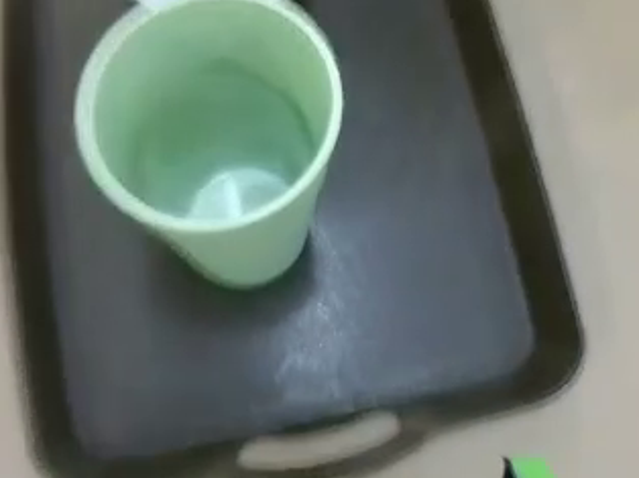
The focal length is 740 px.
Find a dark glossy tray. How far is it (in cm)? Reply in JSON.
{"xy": [426, 308], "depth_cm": 39.2}
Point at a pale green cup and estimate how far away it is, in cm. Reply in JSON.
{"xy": [208, 98], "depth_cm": 31.7}
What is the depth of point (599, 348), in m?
0.398
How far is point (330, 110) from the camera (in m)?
0.245
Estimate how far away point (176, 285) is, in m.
0.383
